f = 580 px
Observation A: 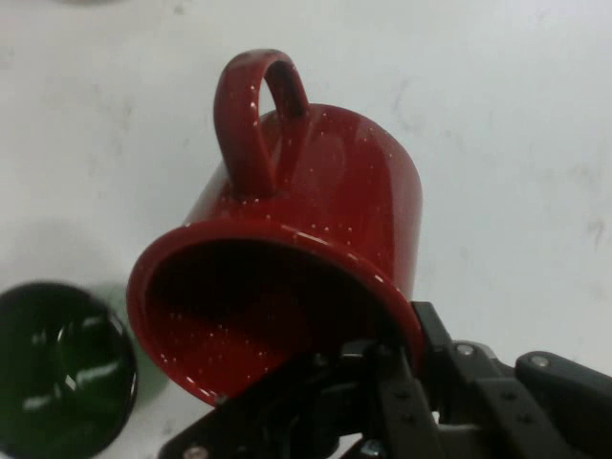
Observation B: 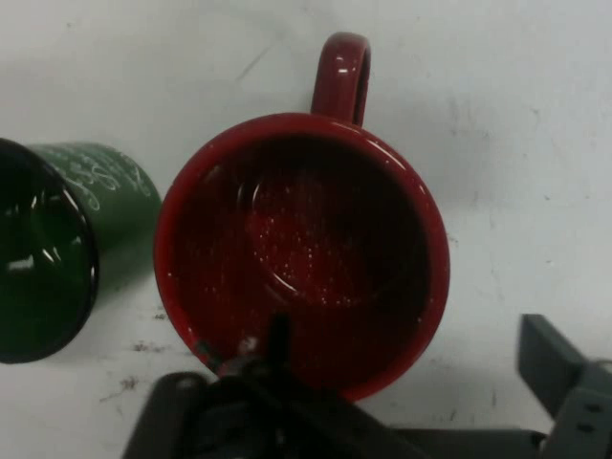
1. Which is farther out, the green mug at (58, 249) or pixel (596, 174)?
the green mug at (58, 249)
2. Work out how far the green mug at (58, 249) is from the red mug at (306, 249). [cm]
14.4 cm
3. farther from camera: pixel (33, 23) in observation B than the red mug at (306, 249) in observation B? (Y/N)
Y
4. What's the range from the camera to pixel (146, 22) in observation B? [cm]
28.5 cm
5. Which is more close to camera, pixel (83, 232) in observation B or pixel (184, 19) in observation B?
pixel (83, 232) in observation B
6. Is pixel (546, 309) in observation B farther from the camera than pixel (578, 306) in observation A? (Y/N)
N
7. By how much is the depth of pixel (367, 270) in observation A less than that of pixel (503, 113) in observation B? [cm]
12.5 cm
